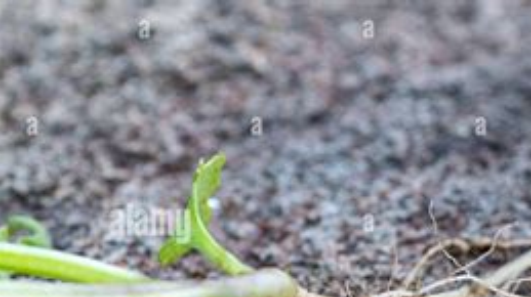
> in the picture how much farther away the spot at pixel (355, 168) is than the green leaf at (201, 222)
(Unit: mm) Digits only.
63
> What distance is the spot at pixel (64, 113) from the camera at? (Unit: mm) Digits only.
329
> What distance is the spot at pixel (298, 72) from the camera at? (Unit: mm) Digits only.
346
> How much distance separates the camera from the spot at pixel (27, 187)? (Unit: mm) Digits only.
311
